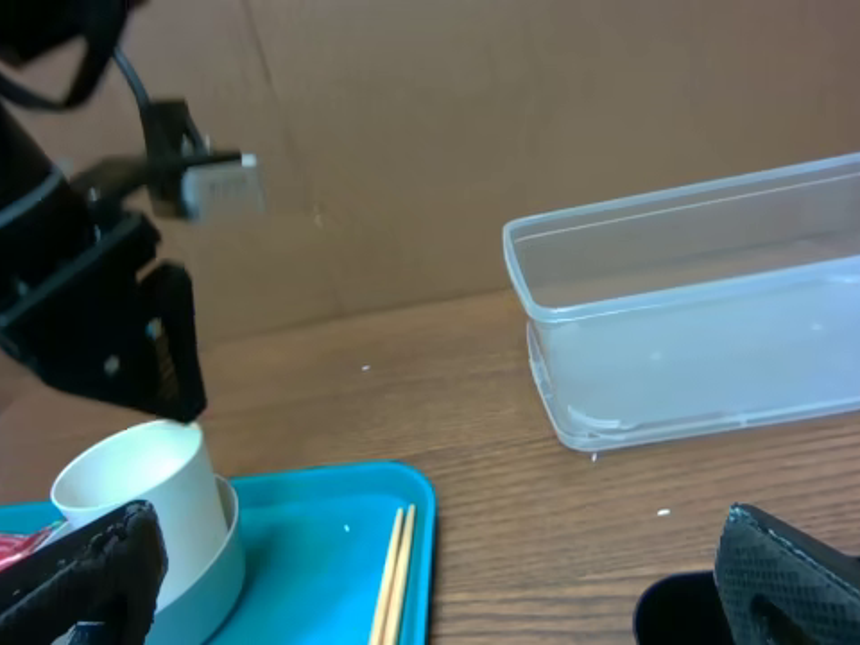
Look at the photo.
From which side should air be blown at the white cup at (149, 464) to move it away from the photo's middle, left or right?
right
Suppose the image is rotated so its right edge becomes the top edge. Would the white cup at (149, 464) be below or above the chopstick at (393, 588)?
below
